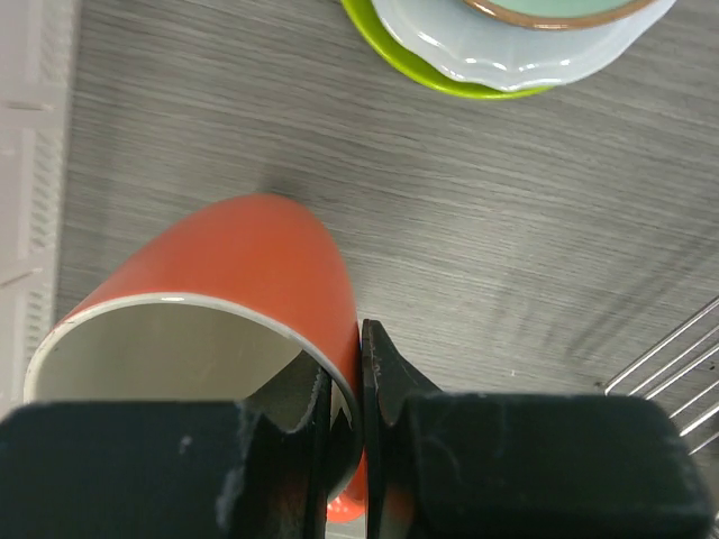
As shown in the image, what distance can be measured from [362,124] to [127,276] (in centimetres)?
14.9

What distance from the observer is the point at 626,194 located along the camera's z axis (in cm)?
22.8

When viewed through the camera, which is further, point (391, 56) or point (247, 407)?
point (391, 56)

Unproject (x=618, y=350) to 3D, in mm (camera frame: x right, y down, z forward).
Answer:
(151, 46, 255)

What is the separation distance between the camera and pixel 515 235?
0.766 feet

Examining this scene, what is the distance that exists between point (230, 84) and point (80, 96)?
73mm

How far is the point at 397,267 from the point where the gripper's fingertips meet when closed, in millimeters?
94

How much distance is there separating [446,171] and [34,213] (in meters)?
0.200

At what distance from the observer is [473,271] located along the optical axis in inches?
9.42

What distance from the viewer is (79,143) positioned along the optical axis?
0.712 feet

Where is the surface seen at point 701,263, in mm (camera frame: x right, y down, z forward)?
(188, -5, 240)

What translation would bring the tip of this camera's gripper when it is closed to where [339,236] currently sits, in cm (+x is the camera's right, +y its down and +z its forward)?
(-0.8, -3.7, 8.3)

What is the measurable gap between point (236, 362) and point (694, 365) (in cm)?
26.3

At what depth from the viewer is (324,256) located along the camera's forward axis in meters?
0.136

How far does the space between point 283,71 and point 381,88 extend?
4.7 centimetres

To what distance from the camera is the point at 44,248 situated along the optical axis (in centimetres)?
22.1

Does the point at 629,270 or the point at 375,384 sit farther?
the point at 629,270

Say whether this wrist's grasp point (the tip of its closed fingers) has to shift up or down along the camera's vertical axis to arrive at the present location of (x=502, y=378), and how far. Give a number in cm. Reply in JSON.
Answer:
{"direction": "down", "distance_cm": 4.5}

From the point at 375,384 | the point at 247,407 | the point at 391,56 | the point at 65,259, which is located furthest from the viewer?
the point at 65,259

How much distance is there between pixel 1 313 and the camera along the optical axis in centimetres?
20.1

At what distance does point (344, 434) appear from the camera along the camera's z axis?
11.0cm

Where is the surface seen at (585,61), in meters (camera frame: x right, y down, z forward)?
(0.096, -0.090, 0.186)

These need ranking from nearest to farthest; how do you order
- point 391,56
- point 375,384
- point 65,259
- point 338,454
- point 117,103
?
point 375,384
point 338,454
point 391,56
point 117,103
point 65,259

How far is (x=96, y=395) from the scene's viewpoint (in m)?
0.119

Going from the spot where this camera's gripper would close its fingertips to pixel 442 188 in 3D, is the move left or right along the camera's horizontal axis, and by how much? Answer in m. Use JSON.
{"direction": "right", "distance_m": 0.045}

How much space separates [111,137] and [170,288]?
0.551 ft

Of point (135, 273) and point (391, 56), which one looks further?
point (391, 56)
